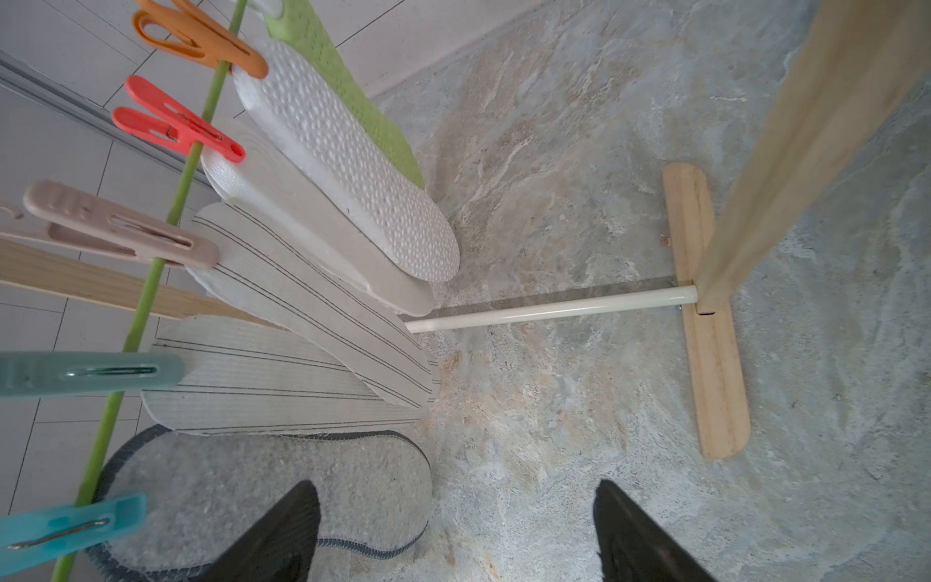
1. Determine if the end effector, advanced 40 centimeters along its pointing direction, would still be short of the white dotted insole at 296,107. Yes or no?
no
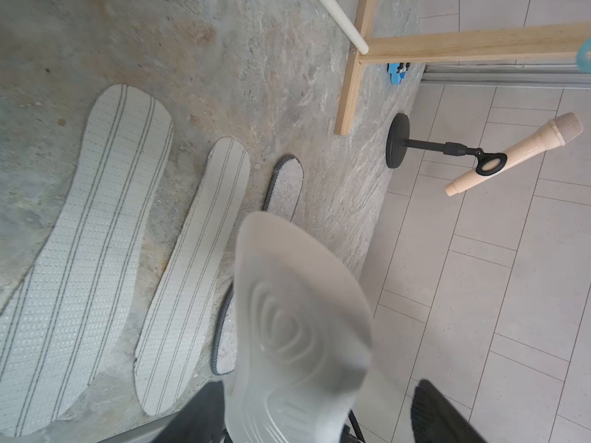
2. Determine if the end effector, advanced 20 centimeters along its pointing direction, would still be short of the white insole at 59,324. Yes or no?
no
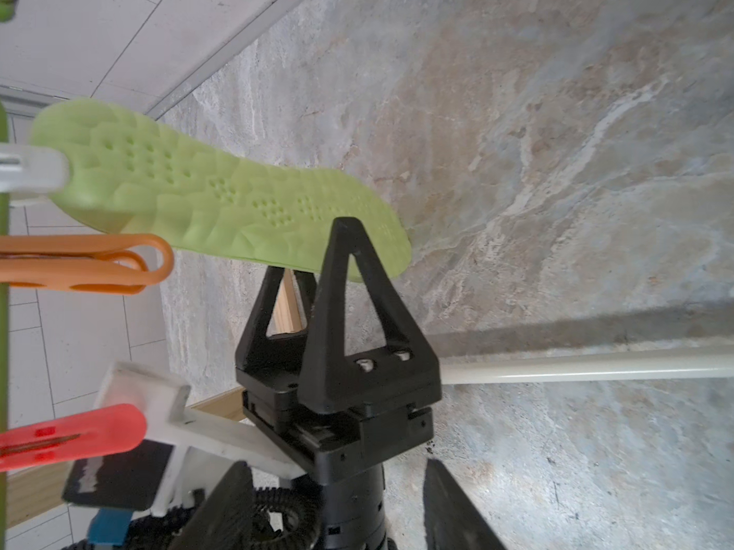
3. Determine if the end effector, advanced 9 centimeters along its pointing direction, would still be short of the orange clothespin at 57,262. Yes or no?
no
